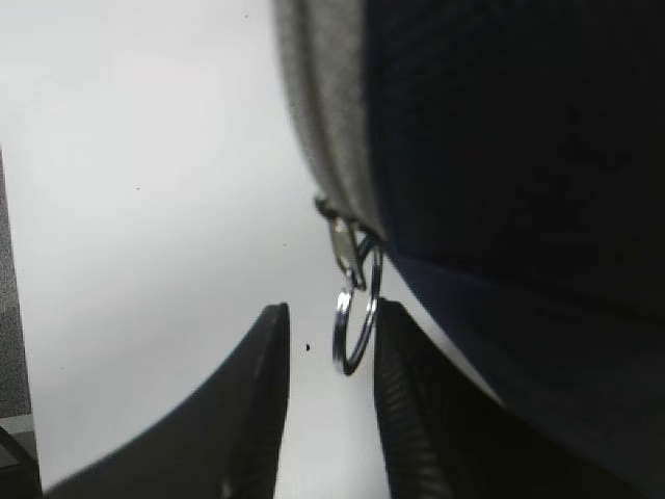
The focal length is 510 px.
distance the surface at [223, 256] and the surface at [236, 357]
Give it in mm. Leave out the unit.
117
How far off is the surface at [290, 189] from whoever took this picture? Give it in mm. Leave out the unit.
215
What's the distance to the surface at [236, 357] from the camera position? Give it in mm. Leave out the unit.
92
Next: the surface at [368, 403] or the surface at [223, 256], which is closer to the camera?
surface at [368, 403]
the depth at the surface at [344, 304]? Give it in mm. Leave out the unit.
184
